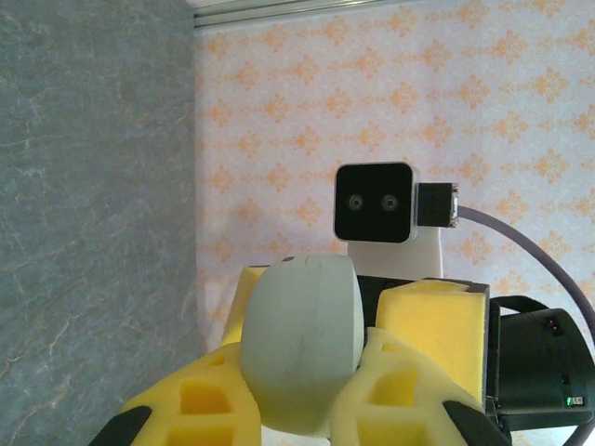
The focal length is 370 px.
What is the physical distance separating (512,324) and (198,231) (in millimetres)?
658

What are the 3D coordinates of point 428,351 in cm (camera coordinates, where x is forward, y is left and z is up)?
(9.7, -3.6, -3.4)

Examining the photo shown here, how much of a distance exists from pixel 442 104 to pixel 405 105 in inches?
2.54

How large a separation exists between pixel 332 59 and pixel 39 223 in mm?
575

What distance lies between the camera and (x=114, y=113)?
502mm

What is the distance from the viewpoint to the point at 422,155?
0.680 m

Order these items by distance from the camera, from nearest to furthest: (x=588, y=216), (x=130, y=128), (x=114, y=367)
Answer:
(x=114, y=367) < (x=130, y=128) < (x=588, y=216)

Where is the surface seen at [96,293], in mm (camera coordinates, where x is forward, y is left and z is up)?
(464, 252, -89)

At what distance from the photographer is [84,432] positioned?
44.4cm

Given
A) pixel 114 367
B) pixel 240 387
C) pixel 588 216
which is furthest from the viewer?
pixel 588 216

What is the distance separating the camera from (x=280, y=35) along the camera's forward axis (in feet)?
2.409

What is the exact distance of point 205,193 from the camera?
77.9 cm

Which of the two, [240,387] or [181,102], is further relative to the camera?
[181,102]

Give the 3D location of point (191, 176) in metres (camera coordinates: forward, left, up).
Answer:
(0.708, 0.198, 0.093)

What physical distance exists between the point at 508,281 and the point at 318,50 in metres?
0.563

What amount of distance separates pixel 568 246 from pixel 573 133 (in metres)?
0.196

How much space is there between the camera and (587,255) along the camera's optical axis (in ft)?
2.050

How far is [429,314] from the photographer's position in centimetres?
10.0

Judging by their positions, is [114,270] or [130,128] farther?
[130,128]

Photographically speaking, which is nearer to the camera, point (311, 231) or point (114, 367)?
point (114, 367)

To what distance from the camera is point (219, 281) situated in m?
0.775

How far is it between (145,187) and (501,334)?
513mm

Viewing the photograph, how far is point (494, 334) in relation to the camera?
0.157m
